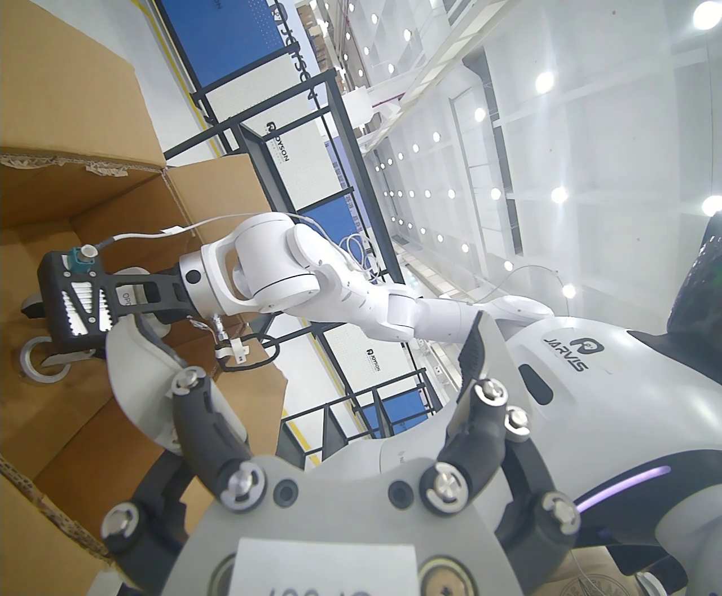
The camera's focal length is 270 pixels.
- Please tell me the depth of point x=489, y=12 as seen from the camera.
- 331 cm
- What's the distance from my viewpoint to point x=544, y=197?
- 425 cm
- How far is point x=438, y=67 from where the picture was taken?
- 423 cm
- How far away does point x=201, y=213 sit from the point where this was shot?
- 36 cm
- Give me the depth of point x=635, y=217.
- 335 cm
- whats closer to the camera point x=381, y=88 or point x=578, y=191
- point x=578, y=191
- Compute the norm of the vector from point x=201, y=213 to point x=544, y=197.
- 543 cm
